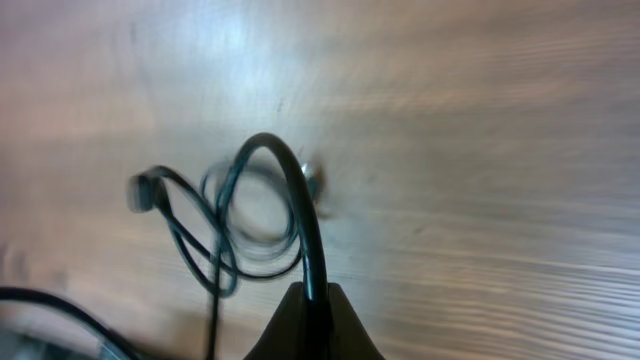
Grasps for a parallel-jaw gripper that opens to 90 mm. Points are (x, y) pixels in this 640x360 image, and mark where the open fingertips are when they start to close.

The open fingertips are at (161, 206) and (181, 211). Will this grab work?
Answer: Yes

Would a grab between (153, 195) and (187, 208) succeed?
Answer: No

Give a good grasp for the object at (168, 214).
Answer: [[160, 215], [186, 219]]

